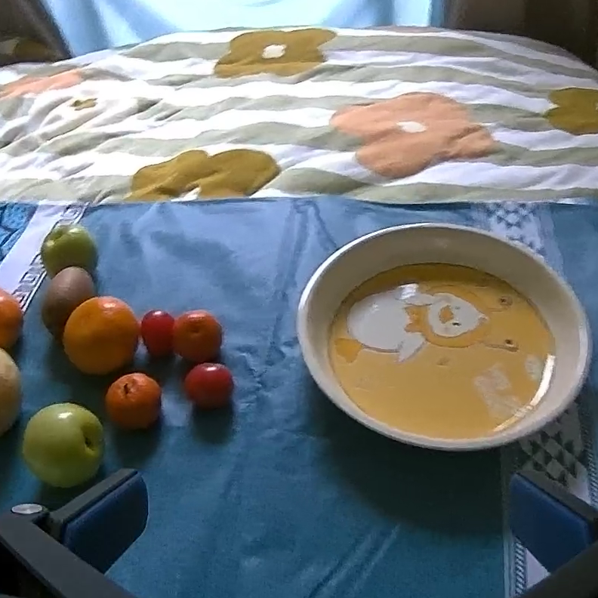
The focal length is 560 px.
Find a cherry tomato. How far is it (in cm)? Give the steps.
Pixel: (208, 383)
Endpoints: (184, 385), (233, 385)
Size in the image = 233 - 184 = 49 px
Actual size ~ 3.4 cm
Depth = focal length * actual size / size in the image = 560 * 3.4 / 49 = 38.9 cm
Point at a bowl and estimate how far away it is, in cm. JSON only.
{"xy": [384, 251], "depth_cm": 44.1}
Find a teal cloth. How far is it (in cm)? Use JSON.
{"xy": [284, 516], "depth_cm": 32.8}
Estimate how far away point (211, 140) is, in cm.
96.1
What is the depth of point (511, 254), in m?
0.424
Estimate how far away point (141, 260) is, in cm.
48.9
